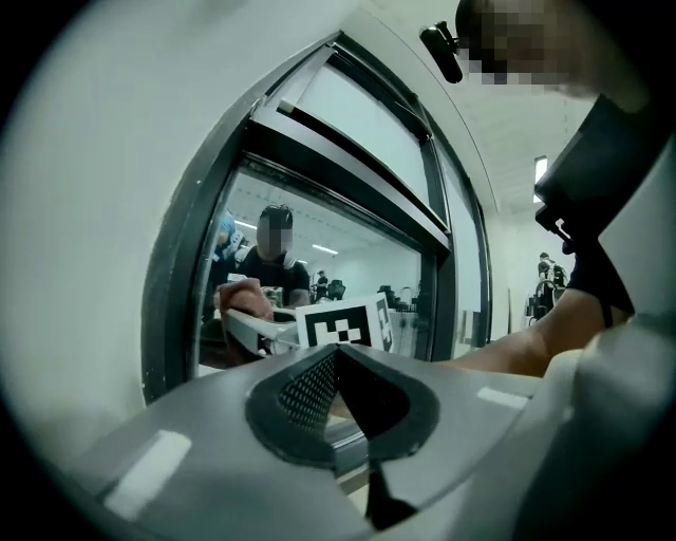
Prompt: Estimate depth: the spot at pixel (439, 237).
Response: Maybe 64.5 cm.

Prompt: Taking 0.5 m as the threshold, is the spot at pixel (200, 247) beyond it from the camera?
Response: No.

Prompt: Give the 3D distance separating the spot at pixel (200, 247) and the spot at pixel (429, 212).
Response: That's roughly 74.2 cm.

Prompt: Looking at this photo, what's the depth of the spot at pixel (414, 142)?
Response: Around 85.8 cm.

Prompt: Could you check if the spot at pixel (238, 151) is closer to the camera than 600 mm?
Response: Yes.

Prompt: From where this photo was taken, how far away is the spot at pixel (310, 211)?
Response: I'd say 42.6 cm.

